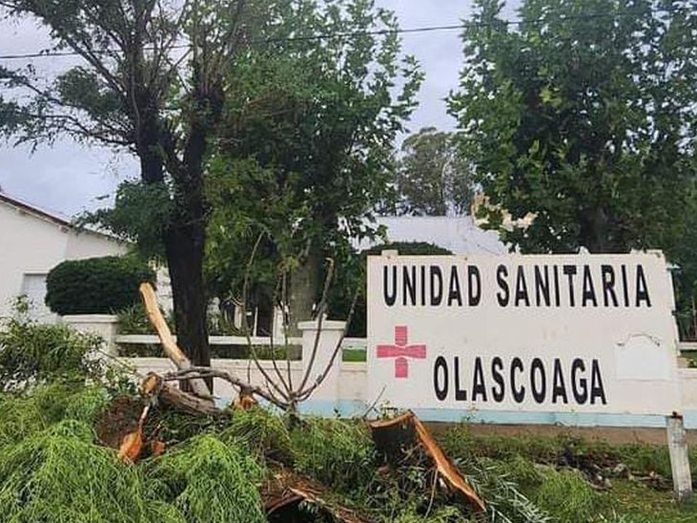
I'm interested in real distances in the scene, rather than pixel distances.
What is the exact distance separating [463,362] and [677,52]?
5.80 meters

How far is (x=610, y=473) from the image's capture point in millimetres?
4406

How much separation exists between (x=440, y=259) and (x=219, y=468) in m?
2.55

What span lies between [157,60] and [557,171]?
5.16 meters

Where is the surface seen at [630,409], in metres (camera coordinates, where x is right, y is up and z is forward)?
(2.00, -1.05, 4.00)

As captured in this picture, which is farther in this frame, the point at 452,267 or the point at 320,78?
the point at 320,78

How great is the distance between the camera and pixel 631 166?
286 inches

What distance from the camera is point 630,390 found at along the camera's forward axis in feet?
13.2

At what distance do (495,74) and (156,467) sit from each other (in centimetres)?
690

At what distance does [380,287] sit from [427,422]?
158 cm

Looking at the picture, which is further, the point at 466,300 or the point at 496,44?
the point at 496,44

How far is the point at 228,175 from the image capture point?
767 centimetres

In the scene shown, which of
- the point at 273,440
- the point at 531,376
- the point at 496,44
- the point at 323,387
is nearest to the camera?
the point at 273,440

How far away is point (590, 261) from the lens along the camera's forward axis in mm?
4291

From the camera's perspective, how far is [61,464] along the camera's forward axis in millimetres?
2292

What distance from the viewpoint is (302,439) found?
3347 millimetres

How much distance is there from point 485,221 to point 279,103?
11.6 ft

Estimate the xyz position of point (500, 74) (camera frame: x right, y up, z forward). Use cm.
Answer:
(207, 254, 774)

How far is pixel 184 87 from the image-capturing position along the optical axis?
22.3 ft

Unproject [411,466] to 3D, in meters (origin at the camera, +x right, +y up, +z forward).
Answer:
(0.34, -1.11, 3.09)

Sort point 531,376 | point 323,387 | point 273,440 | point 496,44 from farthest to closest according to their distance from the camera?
1. point 496,44
2. point 323,387
3. point 531,376
4. point 273,440

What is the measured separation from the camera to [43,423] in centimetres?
288

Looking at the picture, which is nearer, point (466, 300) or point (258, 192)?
point (466, 300)
